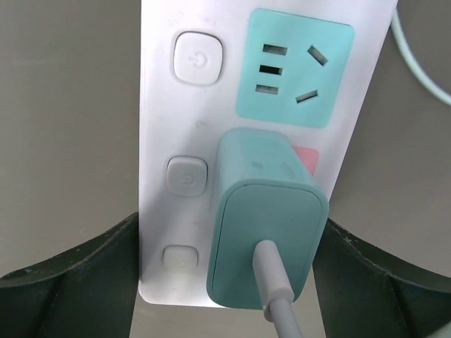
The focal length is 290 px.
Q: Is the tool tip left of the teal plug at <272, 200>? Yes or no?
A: Yes
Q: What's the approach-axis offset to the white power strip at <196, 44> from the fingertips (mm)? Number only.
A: 12
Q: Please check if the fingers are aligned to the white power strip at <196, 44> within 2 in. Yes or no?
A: No
